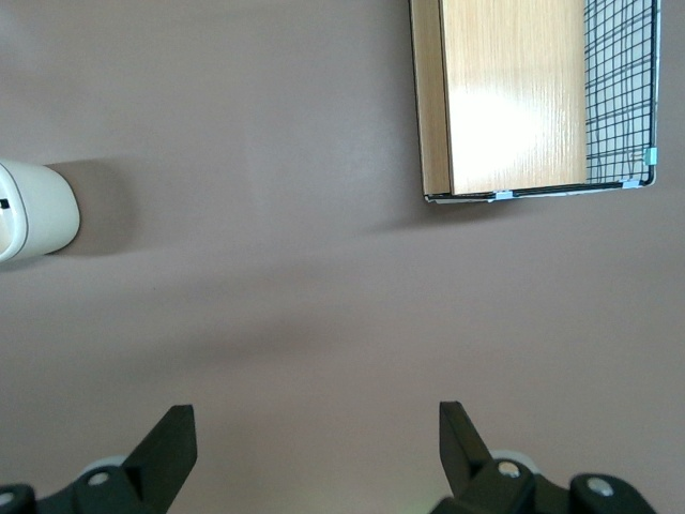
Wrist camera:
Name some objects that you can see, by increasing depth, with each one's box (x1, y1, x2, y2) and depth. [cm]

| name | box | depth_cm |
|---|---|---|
| black wire basket | [427, 0, 660, 202] | 40.5 |
| light wooden board | [440, 0, 587, 194] | 45.2 |
| white plastic container | [0, 158, 80, 263] | 50.7 |
| light wooden board | [411, 0, 451, 194] | 56.9 |

